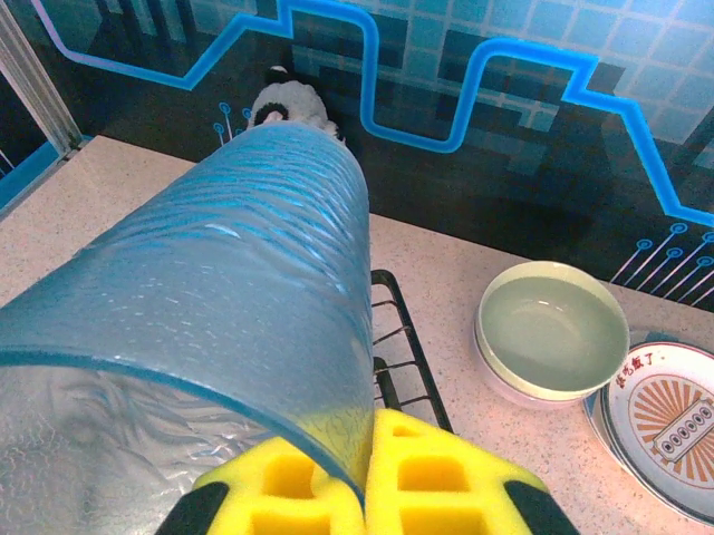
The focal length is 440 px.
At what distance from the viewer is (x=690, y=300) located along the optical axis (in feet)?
1.966

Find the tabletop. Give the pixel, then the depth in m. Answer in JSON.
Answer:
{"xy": [515, 436], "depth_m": 0.496}

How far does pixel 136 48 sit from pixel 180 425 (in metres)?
0.626

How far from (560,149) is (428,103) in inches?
6.28

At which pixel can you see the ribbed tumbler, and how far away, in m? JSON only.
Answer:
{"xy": [222, 290], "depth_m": 0.077}

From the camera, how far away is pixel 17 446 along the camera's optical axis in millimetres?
105

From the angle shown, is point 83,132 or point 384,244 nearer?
point 384,244

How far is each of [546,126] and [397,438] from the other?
1.604 feet

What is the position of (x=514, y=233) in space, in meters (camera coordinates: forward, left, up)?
(0.616, -0.221, 0.054)

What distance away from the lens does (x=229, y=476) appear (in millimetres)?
65

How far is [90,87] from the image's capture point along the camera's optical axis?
675 mm

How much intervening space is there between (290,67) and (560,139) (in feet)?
1.076

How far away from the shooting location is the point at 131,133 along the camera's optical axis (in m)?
0.728

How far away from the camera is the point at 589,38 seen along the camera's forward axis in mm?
401

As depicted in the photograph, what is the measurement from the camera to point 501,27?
418 mm

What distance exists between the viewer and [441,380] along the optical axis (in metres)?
0.530

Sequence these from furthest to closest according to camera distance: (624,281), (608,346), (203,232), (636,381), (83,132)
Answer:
(83,132) > (624,281) > (636,381) > (608,346) > (203,232)

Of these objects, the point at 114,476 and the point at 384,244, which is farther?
the point at 384,244

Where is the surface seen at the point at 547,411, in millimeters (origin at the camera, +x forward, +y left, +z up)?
(513, -223, -166)

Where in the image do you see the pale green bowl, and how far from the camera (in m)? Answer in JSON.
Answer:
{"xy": [552, 332], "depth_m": 0.524}
